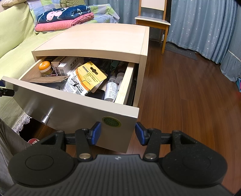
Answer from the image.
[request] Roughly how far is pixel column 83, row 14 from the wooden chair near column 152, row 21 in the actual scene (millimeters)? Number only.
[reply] 677
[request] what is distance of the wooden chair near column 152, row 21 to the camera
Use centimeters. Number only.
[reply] 94.0
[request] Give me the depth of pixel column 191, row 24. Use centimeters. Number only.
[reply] 100.8
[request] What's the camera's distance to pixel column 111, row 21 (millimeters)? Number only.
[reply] 1196
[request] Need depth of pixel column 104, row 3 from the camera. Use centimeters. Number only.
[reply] 117.0
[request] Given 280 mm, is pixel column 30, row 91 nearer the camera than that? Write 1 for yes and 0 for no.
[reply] 1
